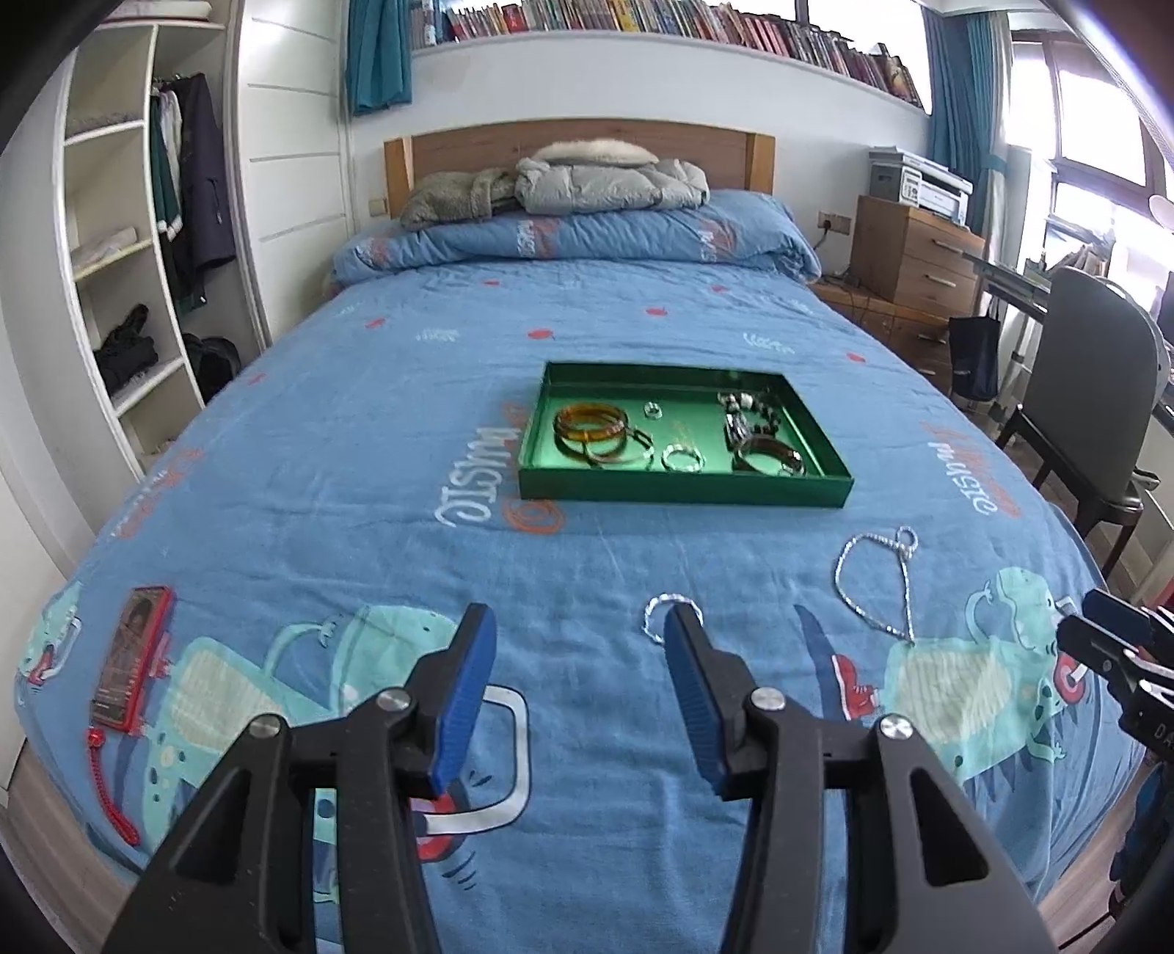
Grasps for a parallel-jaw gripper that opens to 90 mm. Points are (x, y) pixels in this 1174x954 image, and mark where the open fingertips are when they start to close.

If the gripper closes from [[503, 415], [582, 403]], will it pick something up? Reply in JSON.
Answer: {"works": false, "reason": "misses"}

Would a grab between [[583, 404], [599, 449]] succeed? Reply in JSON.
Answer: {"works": true}

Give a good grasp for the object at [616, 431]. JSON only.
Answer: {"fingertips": [[547, 426], [635, 425]]}

